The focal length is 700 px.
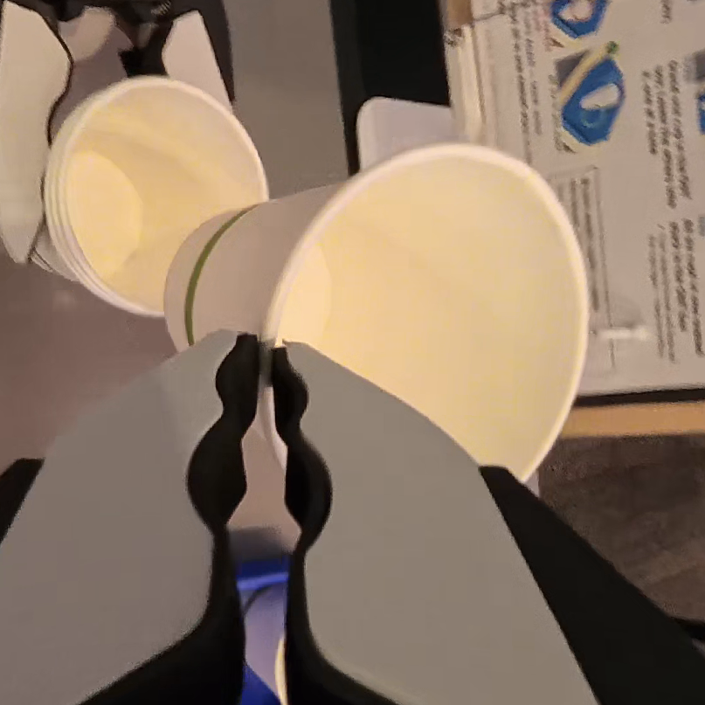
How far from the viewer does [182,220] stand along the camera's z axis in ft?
1.037

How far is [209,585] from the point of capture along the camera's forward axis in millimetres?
73

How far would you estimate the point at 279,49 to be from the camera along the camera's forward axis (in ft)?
1.896

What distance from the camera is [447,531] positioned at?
0.279 feet

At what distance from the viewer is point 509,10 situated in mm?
479

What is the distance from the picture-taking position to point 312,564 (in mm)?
78

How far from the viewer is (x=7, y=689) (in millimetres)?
59

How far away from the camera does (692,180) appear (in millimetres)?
427

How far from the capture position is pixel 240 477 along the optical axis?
103 mm

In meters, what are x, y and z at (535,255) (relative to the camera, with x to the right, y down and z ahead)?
(0.041, -0.022, 0.177)
